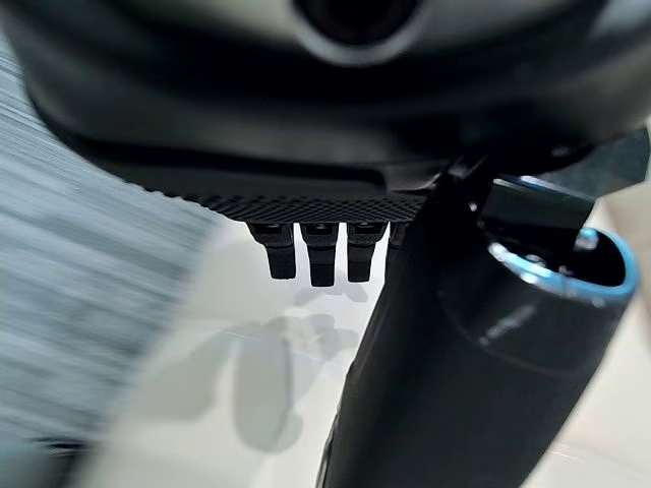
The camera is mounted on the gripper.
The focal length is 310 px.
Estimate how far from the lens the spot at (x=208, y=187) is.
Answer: Approximately 74 millimeters.
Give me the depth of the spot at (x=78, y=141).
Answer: Depth: 63 millimeters.
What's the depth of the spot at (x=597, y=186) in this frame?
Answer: 59 millimeters from the camera.
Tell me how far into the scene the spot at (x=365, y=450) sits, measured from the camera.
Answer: Maybe 85 millimeters.
